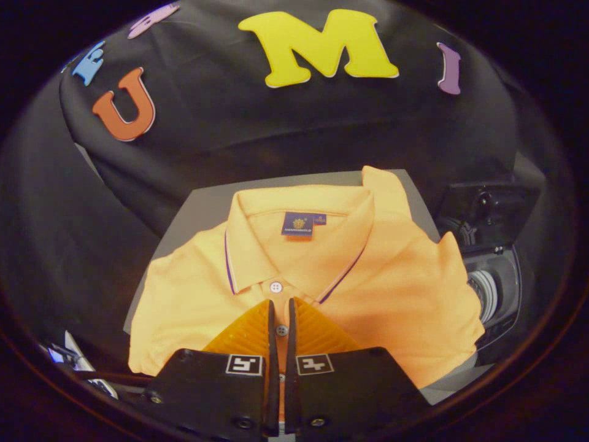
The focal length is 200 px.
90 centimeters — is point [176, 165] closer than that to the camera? yes
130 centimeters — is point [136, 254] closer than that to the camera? yes
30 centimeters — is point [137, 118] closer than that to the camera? no
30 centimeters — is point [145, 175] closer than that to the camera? no
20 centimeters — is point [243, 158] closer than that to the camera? no
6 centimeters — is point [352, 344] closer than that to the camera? no
